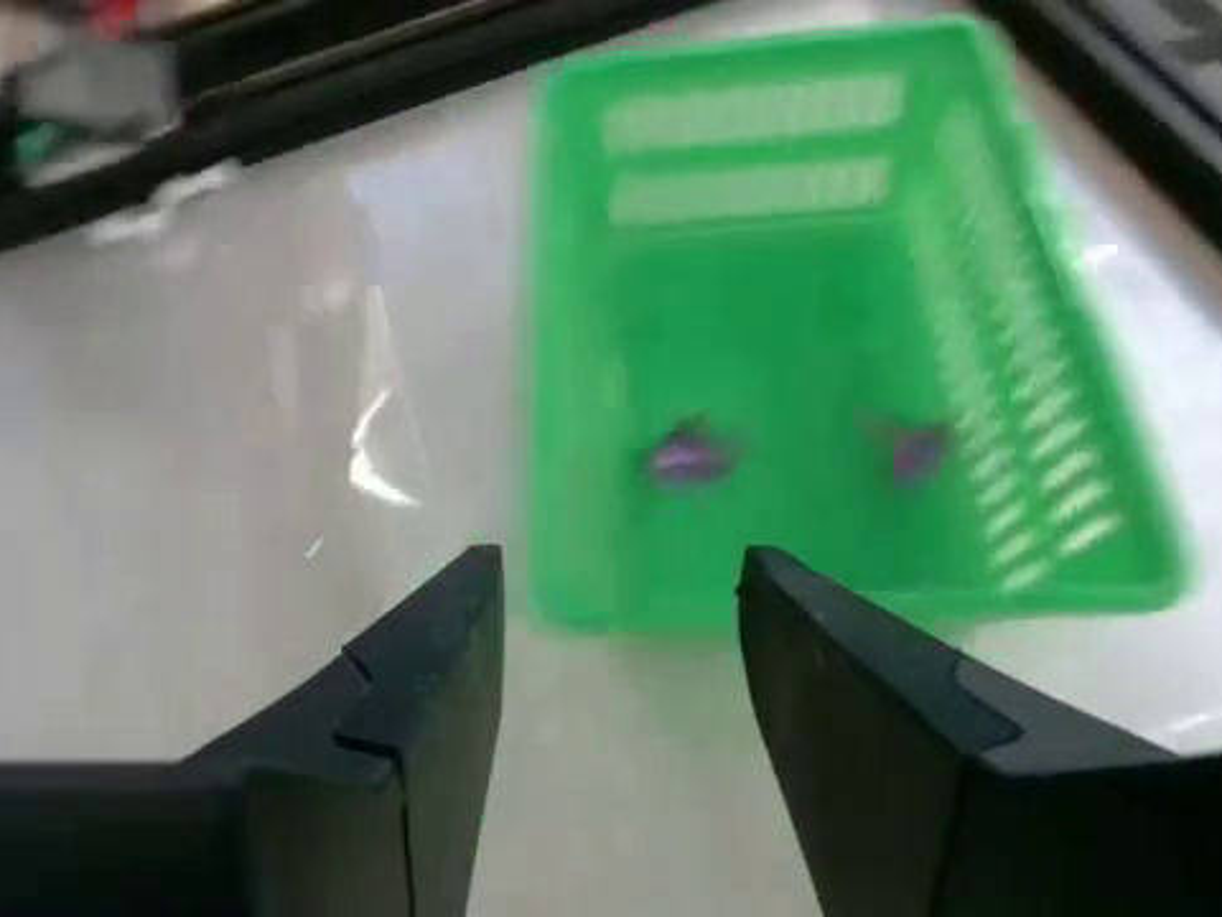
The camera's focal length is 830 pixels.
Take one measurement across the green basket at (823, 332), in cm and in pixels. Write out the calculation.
Actual size ≈ 11.0 cm
Opposite edges: (533, 342), (1090, 312)
Size in pixels = sqrt((1090 - 533)^2 + (342 - 312)^2) = 558 px
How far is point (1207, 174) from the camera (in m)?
0.226
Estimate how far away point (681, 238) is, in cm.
24.5
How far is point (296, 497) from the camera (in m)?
0.230
